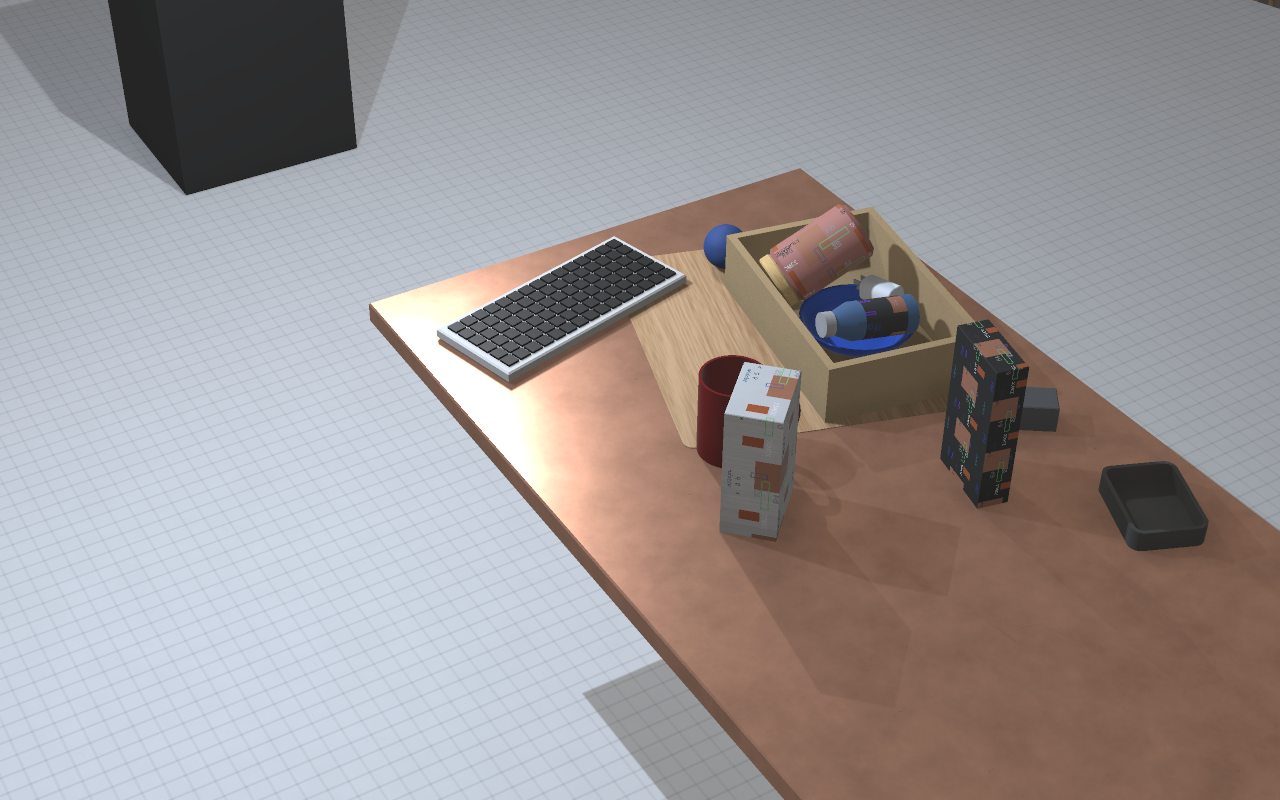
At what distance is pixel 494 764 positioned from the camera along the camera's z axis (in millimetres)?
2725

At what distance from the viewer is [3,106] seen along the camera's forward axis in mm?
4258

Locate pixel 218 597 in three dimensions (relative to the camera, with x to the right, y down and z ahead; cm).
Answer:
(-65.9, 30.9, 299.7)

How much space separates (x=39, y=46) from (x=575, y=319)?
2.645m

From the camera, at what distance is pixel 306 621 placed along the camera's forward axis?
9.696 feet

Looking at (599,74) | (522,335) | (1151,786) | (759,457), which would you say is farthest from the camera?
(599,74)

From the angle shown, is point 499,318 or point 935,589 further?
point 499,318

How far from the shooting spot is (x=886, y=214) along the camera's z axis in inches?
154.34

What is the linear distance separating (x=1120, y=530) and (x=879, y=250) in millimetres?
534

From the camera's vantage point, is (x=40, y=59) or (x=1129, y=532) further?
(x=40, y=59)

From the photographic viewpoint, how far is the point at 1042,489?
6.897 ft

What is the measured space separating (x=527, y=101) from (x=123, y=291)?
1.068 metres

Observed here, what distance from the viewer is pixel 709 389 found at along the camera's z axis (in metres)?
2.075

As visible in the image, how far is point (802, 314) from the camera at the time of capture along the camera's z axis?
2.308 m

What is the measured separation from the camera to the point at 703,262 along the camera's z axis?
96.82 inches

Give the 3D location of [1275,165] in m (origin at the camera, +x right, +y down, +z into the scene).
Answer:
(1.357, -0.501, 4.090)

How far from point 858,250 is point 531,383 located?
0.422m
